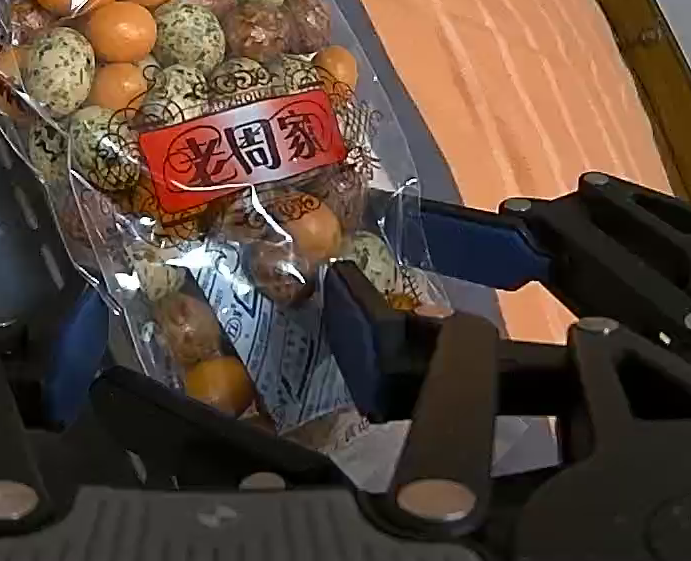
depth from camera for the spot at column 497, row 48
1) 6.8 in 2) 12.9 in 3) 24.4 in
2

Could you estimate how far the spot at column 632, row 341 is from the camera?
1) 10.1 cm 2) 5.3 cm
1

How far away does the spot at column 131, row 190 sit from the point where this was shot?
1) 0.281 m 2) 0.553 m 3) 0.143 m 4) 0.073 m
3

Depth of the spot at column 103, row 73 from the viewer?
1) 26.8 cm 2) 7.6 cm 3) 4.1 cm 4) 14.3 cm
4

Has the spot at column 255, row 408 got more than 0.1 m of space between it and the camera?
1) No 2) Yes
2

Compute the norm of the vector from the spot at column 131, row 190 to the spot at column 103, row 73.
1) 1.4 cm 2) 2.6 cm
2

